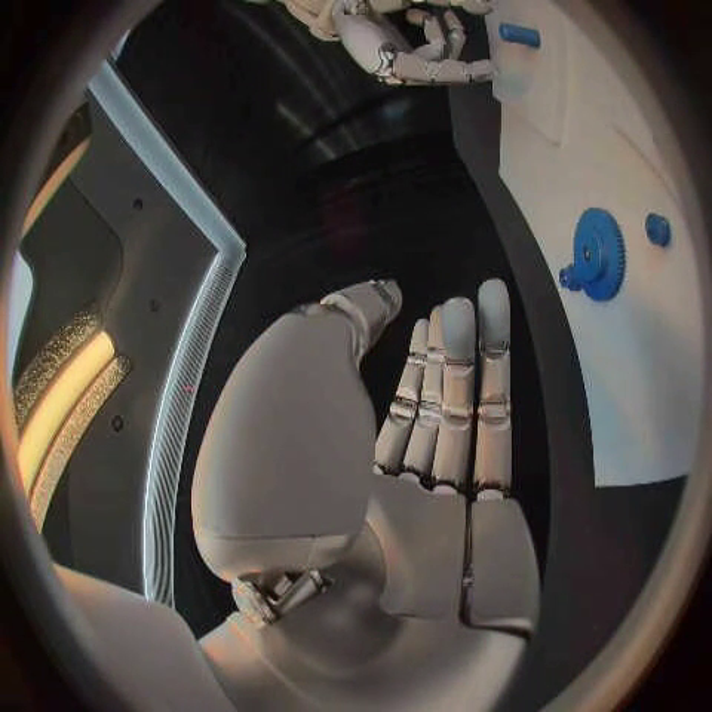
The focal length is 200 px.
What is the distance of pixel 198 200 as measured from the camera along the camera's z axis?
106.0 centimetres

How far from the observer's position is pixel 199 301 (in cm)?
116.2

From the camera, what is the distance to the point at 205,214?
1136 millimetres

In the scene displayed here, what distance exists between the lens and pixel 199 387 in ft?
3.746

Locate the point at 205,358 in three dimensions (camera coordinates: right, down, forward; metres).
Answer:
(-1.079, 0.011, 1.192)

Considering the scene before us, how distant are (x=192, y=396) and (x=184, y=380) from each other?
103 mm

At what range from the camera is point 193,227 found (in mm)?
1089

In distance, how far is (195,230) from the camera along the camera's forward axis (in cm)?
110.4

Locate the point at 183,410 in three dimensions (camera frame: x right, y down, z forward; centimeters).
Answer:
(-116.6, 28.8, 103.0)

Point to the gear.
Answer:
(597, 252)

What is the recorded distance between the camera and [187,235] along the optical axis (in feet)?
3.468

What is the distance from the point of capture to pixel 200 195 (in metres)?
1.067
